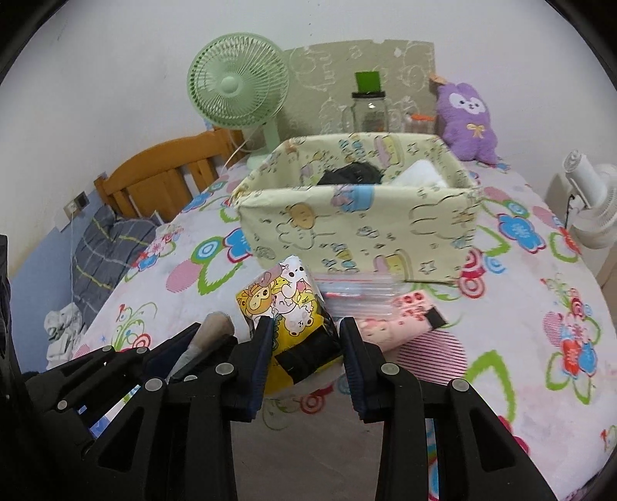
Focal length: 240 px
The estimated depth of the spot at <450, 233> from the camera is 15 cm.
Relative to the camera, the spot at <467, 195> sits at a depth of 13 cm.
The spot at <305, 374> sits 11 cm from the camera.
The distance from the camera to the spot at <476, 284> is 18 cm.
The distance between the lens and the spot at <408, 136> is 23 cm.
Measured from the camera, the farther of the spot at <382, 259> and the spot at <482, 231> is the spot at <482, 231>.
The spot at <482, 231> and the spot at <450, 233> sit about 14 cm from each other.
